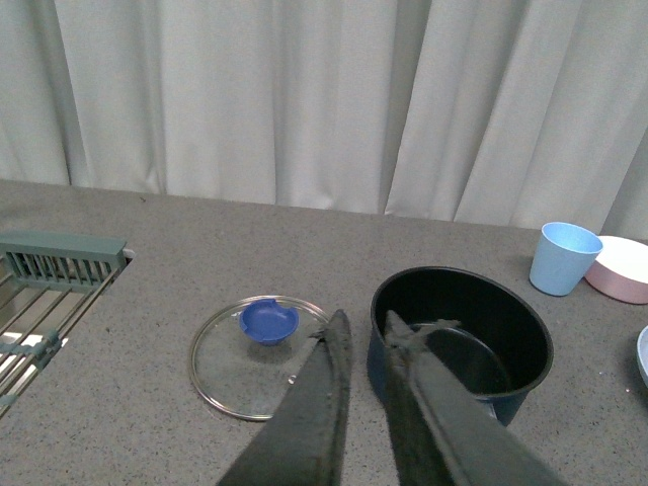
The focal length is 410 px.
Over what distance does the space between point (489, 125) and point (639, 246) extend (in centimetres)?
30.1

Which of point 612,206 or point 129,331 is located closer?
point 129,331

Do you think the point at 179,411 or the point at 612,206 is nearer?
the point at 179,411

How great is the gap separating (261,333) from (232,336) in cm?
6.8

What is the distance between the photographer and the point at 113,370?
0.415 m

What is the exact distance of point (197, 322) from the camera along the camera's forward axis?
47.9 centimetres

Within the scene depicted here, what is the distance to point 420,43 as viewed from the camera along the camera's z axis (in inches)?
23.08

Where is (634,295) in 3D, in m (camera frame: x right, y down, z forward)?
(0.430, 0.063, 0.554)

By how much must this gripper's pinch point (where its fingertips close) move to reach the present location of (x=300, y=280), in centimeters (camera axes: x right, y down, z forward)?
(-4.3, 2.4, 45.6)

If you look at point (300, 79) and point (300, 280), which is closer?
point (300, 280)

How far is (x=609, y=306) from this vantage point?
1.840 ft

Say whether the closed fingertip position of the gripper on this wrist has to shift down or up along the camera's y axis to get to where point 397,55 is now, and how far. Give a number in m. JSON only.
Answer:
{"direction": "up", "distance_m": 0.306}

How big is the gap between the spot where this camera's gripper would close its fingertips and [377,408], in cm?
32.7

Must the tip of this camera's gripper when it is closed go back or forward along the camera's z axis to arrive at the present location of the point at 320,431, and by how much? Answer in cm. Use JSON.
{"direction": "back", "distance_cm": 3.9}

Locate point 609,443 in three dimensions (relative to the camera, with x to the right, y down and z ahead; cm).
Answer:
(27.3, 18.6, 38.3)

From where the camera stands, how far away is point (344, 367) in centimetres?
7.8

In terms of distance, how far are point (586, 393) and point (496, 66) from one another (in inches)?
17.97

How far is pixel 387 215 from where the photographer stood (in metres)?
0.731

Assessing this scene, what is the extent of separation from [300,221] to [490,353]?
0.372m

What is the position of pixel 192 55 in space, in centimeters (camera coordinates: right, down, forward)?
(-19.7, -29.3, 60.3)

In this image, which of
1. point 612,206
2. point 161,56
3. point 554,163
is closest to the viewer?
point 161,56

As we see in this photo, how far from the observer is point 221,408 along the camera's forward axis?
0.377 m

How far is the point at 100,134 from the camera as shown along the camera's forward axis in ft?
2.236

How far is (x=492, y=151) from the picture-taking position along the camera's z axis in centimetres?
64.0

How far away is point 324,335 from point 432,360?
0.91 inches

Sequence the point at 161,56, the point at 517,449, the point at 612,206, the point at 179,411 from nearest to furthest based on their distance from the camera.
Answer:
the point at 517,449 → the point at 179,411 → the point at 161,56 → the point at 612,206

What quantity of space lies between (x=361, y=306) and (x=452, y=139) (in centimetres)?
32.7
